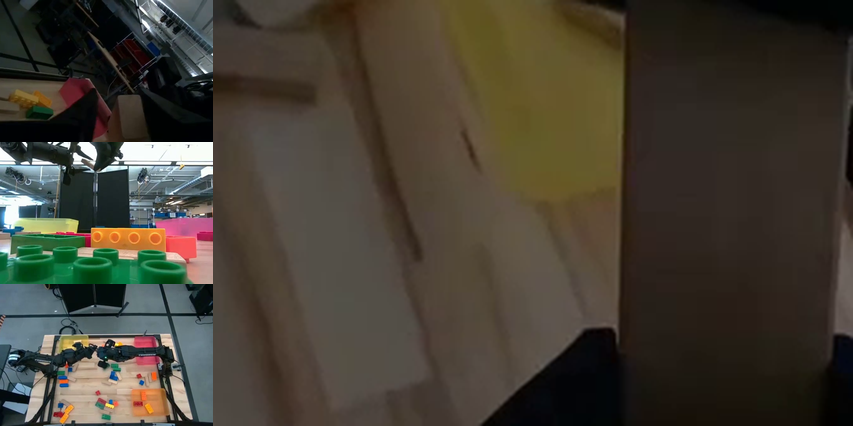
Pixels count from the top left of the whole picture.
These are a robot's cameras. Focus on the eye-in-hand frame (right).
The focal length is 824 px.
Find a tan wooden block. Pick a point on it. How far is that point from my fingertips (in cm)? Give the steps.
Where the fingertips would meet: pixel (724, 367), depth ~ 10.9 cm
Tan wooden block: pixel (730, 235), depth ~ 9.5 cm
Ahead = object depth - fingertip depth = 9.5 - 10.9 = -1.4 cm
Right of the fingertips ~ -0.1 cm
Down from the fingertips ~ -1.8 cm
Distance = sqrt(ahead**2 + right**2 + down**2) = sqrt((-1.4)**2 + (-0.1)**2 + (-1.8)**2) = 2.3 cm
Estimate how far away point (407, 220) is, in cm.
36.2
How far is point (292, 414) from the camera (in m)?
0.31
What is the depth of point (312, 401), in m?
0.32
